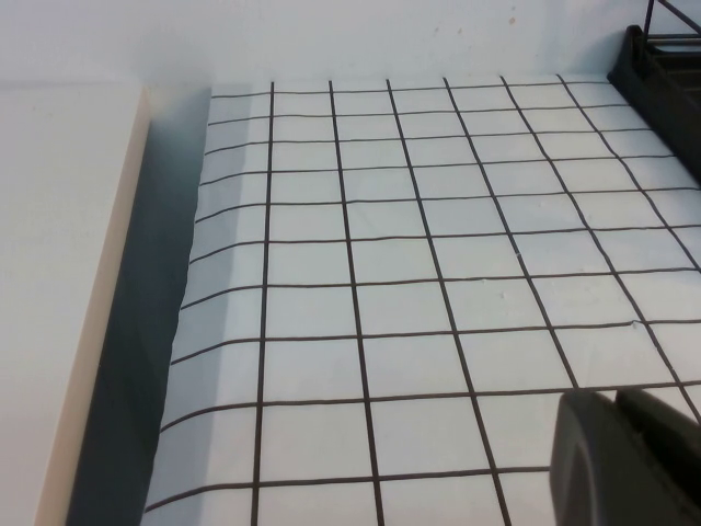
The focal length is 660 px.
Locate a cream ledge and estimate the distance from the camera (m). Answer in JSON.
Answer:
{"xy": [55, 274], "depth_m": 0.380}

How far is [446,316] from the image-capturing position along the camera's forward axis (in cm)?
36.4

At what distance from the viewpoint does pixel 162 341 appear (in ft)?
2.005

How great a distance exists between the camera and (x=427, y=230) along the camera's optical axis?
426 millimetres

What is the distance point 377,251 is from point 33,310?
194mm

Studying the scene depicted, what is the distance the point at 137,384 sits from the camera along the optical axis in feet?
1.814

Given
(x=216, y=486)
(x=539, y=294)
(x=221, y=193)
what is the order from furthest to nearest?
1. (x=221, y=193)
2. (x=539, y=294)
3. (x=216, y=486)

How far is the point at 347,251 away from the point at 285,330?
3.00 inches

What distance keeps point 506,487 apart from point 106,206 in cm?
30.1

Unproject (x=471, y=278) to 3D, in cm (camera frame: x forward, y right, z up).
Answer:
(38.9, 6.9, -0.5)

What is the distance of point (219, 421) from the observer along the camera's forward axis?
0.308 metres

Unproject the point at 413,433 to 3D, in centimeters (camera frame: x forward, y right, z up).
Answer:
(30.0, 2.7, -7.4)

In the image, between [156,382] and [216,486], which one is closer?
[216,486]

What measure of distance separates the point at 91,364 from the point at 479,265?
22.2cm

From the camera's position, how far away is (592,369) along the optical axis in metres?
0.333

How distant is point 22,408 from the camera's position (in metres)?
0.306

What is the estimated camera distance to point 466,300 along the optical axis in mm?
373

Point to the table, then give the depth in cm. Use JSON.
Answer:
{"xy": [416, 274], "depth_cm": 39.1}
